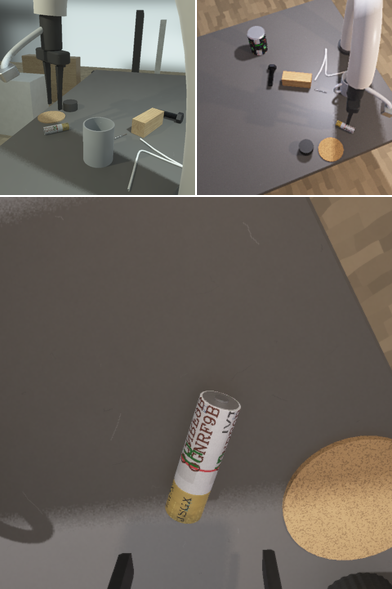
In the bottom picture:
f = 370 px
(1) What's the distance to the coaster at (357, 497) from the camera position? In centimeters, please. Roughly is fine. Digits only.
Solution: 21
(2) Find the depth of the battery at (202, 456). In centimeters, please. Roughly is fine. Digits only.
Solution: 18
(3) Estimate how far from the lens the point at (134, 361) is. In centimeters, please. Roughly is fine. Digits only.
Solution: 19
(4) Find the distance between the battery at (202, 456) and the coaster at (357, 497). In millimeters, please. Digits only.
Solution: 102
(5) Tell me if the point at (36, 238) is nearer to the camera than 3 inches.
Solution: no
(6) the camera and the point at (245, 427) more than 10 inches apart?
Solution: no
